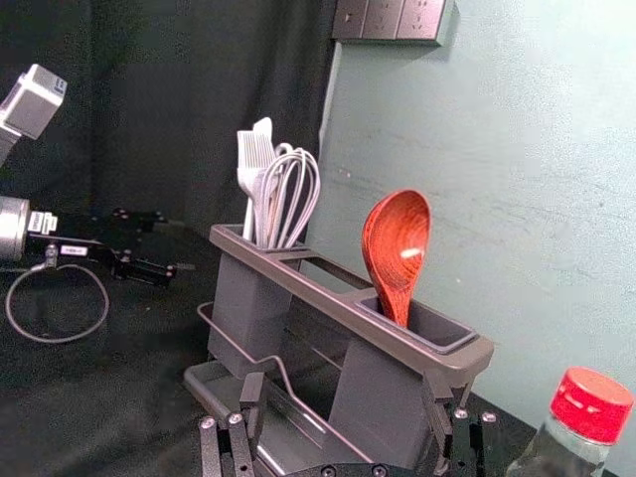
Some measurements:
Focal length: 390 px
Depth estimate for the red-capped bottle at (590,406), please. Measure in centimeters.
18.1 centimeters.

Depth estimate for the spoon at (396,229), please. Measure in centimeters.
26.2 centimeters.

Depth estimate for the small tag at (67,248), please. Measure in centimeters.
36.1 centimeters.

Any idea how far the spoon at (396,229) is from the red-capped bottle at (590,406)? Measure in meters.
roughly 0.139 meters

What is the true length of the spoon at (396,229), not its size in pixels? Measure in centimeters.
About 7.3 centimeters, I think.

